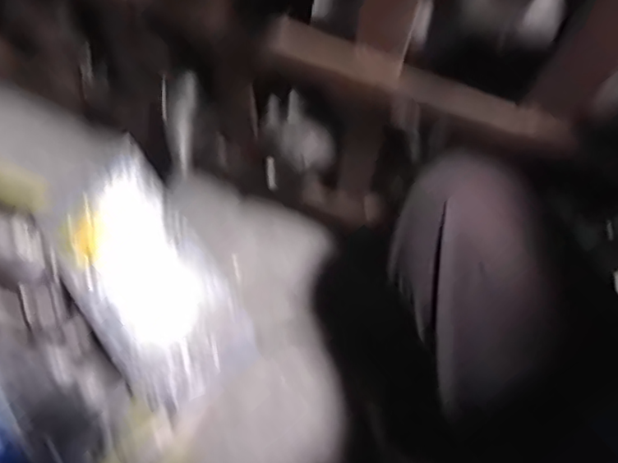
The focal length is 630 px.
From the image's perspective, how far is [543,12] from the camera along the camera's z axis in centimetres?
38.7

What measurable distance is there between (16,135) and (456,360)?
2.648 ft

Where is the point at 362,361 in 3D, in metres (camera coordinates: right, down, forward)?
(0.068, 0.169, 0.819)

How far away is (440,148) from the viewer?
57.9 cm

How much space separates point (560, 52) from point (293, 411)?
0.598 meters

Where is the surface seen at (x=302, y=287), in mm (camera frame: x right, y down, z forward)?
(-11, 82, 916)

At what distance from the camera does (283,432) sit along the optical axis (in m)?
0.844

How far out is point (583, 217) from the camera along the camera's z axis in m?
0.554

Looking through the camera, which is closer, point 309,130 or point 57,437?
point 57,437

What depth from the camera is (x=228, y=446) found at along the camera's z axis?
820 millimetres

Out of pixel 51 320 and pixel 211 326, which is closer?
pixel 211 326

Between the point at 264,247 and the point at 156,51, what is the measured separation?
35.5 centimetres

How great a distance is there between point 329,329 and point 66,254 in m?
0.386

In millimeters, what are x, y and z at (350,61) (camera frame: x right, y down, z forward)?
(32, -135, 497)

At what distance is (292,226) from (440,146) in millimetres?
399

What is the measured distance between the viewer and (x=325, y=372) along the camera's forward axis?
0.884 m

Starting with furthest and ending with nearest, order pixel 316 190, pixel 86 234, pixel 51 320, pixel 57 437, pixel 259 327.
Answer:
1. pixel 259 327
2. pixel 316 190
3. pixel 51 320
4. pixel 86 234
5. pixel 57 437

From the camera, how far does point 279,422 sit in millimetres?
849

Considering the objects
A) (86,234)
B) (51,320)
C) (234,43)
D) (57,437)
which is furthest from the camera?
(51,320)

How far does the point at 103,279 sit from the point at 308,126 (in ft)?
0.855

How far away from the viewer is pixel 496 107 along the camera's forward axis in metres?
0.484

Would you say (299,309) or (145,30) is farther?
(299,309)

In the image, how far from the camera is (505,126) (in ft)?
1.612
